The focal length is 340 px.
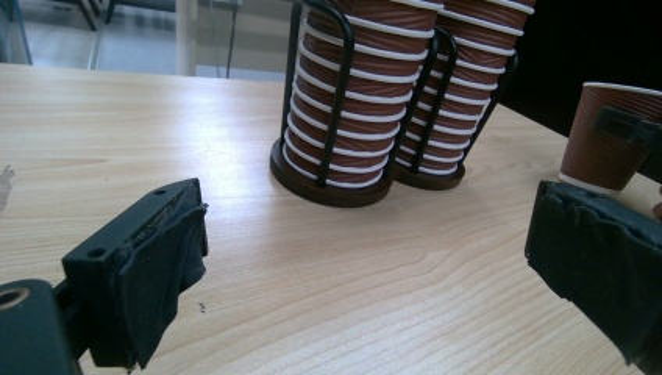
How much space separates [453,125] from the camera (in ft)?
0.95

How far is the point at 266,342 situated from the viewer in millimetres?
156

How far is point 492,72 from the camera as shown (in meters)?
0.27

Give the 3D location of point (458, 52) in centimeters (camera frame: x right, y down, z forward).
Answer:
(9.8, -10.4, 26.0)

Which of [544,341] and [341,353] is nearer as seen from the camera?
[341,353]

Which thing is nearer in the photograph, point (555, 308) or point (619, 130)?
point (555, 308)

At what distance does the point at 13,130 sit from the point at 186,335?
22.3 cm

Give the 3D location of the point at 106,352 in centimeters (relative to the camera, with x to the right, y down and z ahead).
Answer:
(-4.3, 3.1, 6.4)

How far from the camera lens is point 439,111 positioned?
0.28 metres

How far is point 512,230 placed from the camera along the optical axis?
28.8cm

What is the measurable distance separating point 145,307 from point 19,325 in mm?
20

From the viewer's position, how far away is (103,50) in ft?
7.85

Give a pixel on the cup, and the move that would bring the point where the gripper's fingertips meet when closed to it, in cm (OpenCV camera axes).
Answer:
(598, 158), offset (28.3, -3.9, 25.4)

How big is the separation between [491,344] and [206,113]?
0.31m

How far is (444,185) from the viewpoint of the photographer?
31.6cm

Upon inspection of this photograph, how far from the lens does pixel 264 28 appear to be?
1.52m

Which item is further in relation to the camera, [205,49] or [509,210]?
[205,49]

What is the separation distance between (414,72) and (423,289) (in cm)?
14.1
